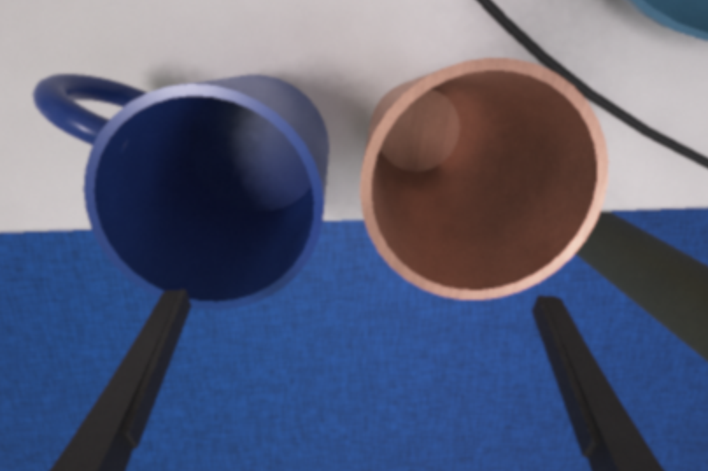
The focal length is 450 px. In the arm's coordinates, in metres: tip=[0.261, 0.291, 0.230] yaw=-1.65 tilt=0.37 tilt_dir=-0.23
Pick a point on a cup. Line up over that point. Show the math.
Cup: pixel (482, 177)
Spot straight below the gripper: (348, 171)
Gap right in the image ≈ 0.055 m
Gap up in the image ≈ 0.008 m
Image right, in the arm's axes = (cos(yaw), sin(yaw)) = (cos(-1.65), sin(-1.65)) = (-0.079, -0.997)
Image up, in the arm's axes = (-sin(yaw), cos(yaw)) = (0.997, -0.079)
Move = gap right * image right + gap up * image up = 0.055 * (-0.079, -0.997) + 0.008 * (0.997, -0.079) = (0.004, -0.055) m
New position = tip + move = (0.261, 0.291) + (0.004, -0.055) = (0.265, 0.236) m
Length of the move = sqrt(0.004^2 + (-0.055)^2) = 0.055 m
Lined up before moving (within 0.02 m)? 0.055 >= 0.02, so no
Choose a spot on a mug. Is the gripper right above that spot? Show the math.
Mug: pixel (198, 181)
Spot straight below the gripper: (348, 171)
Gap right in the image ≈ -0.074 m
Gap up in the image ≈ -0.002 m
Image right, in the arm's axes = (cos(yaw), sin(yaw)) = (cos(-1.65), sin(-1.65)) = (-0.079, -0.997)
Image up, in the arm's axes = (-sin(yaw), cos(yaw)) = (0.997, -0.079)
Move = gap right * image right + gap up * image up = -0.074 * (-0.079, -0.997) + (-0.002) * (0.997, -0.079) = (0.004, 0.074) m
New position = tip + move = (0.261, 0.291) + (0.004, 0.074) = (0.265, 0.365) m
Length of the move = sqrt(0.004^2 + 0.074^2) = 0.074 m
Lined up (within 0.02 m)? 0.074 >= 0.02, so no
